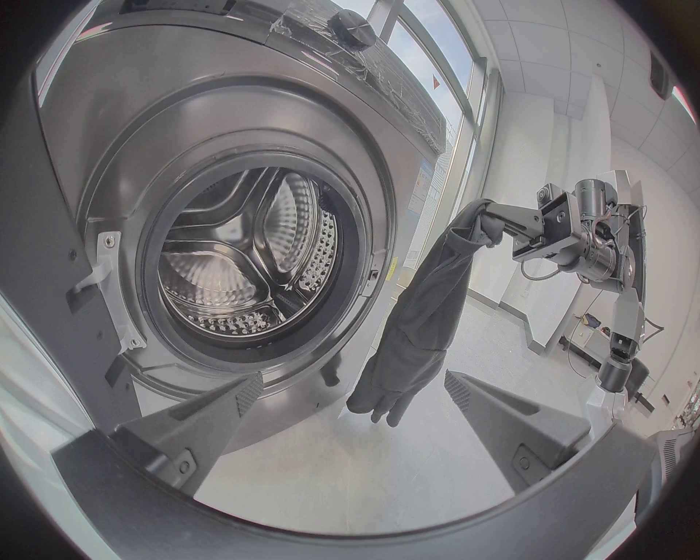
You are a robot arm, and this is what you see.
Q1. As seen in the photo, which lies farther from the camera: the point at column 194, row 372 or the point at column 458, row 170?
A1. The point at column 458, row 170.

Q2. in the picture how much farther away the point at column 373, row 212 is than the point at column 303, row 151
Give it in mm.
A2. 123 millimeters.

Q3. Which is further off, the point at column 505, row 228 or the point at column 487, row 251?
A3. The point at column 487, row 251.

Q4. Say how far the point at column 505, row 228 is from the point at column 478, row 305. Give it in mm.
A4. 2307 millimeters.

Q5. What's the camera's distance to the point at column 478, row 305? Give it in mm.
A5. 1995 millimeters.

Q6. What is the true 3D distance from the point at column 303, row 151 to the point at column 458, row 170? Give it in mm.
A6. 2119 millimeters.

